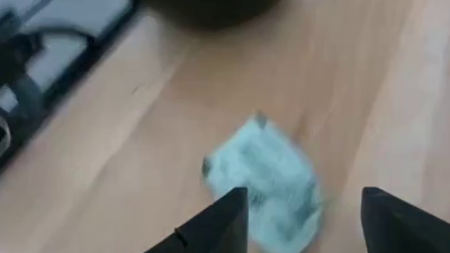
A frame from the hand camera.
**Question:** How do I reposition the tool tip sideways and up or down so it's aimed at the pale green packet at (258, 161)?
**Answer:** left: 14 mm and up: 2 mm

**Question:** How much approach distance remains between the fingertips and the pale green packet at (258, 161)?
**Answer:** 25 mm

